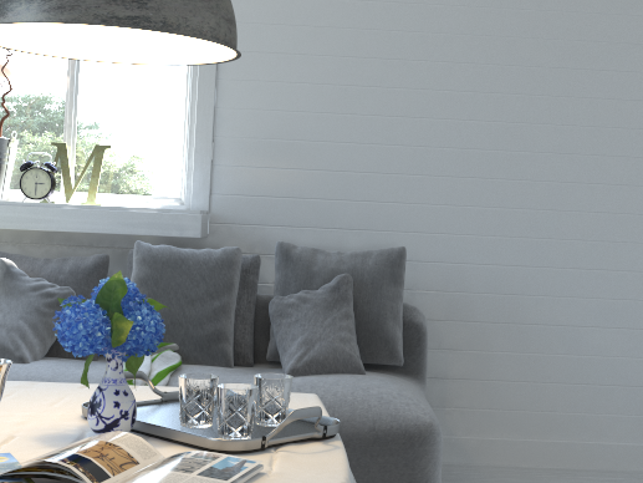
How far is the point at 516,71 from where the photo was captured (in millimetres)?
5647

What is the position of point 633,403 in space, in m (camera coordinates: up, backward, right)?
(-0.84, -5.68, 1.62)

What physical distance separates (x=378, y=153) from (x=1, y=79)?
6.50 ft

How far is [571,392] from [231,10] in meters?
3.77

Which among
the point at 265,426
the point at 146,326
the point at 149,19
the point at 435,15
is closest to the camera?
the point at 149,19

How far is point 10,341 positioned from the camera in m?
4.82

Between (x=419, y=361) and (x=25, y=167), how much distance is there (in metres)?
2.15

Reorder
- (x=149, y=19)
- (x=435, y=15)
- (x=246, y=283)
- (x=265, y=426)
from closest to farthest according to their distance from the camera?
(x=149, y=19)
(x=265, y=426)
(x=246, y=283)
(x=435, y=15)

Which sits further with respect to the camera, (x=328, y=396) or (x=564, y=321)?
(x=564, y=321)

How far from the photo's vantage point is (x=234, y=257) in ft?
16.9

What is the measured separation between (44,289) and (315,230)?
4.55 feet

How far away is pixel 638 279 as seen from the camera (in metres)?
5.66

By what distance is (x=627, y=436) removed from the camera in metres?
5.68

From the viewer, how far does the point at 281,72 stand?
5660 mm

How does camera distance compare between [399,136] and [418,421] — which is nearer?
[418,421]

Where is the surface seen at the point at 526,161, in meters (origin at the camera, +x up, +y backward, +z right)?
(0.42, -5.66, 1.06)

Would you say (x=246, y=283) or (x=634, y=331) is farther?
(x=634, y=331)

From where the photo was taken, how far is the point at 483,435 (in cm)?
569

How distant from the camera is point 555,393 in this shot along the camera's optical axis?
5.68 meters

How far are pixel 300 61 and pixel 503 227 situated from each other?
1351mm

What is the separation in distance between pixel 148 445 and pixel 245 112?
3537 mm

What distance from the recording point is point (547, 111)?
5649mm

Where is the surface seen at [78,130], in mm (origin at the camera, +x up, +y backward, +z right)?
(577, -5751, -1251)
